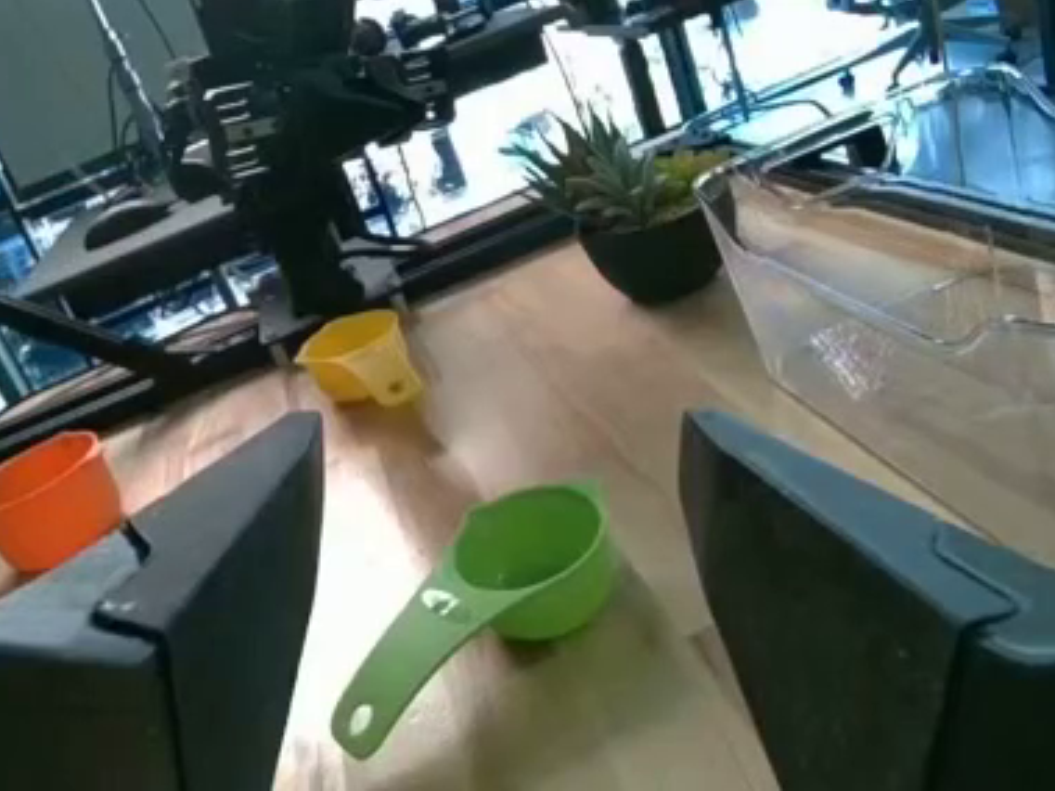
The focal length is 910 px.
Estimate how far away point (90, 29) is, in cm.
297.0
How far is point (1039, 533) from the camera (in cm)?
31.5
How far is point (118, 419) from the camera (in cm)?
75.2
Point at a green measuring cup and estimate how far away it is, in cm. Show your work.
Position in the image: (535, 527)
Opposite edges: (354, 674), (606, 520)
Apparent size = sqrt((606 - 354)^2 + (674 - 520)^2) = 295 px
Physical size ≈ 11.4 cm
Depth = focal length * physical size / apparent size = 910 * 11.4 / 295 = 35.2 cm
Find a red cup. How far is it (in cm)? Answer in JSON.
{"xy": [40, 499], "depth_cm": 53.3}
